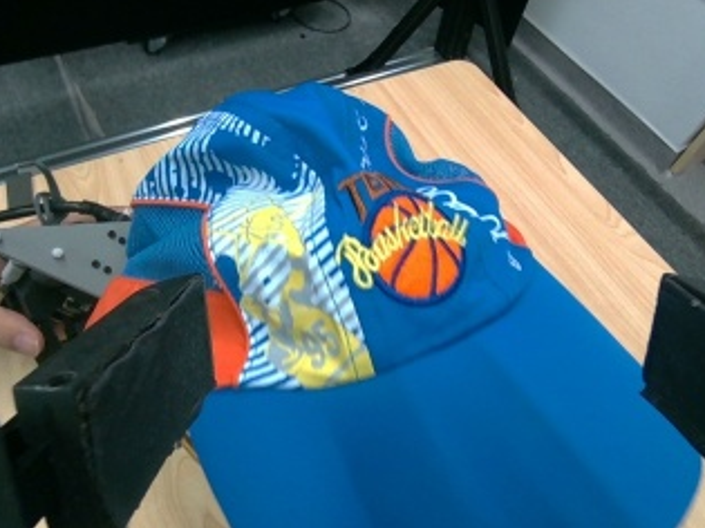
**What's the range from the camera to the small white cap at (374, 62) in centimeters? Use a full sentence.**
No small white cap in view, so I can't say.

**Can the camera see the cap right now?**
yes

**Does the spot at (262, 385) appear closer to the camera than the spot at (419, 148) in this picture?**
yes

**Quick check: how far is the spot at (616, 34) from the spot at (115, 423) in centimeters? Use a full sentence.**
The real-world distance between the spot at (616, 34) and the spot at (115, 423) is approximately 167cm.

